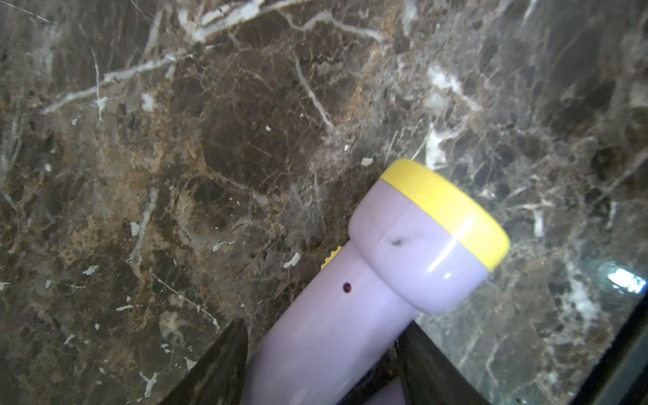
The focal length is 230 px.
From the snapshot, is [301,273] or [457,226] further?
[301,273]

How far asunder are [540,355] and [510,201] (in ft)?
0.226

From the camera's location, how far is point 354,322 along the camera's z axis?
72 millimetres

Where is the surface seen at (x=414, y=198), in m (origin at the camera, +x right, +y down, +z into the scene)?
(0.029, -0.001, 0.069)

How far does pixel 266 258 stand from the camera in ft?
0.375

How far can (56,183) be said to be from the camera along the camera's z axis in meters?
0.123

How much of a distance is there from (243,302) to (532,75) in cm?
16.5

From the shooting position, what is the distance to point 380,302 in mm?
71

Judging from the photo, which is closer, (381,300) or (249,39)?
(381,300)

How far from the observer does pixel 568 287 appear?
0.102 m

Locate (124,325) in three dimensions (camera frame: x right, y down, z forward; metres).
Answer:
(-0.108, 0.063, 0.125)

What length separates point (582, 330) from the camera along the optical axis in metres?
0.103

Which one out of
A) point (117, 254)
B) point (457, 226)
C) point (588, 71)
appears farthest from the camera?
point (117, 254)

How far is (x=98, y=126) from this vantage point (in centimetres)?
11.8

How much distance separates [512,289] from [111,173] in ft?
0.675

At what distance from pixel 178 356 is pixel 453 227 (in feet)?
0.484

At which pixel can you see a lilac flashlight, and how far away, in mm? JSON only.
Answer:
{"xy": [386, 279], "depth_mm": 70}

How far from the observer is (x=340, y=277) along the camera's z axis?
0.076 metres
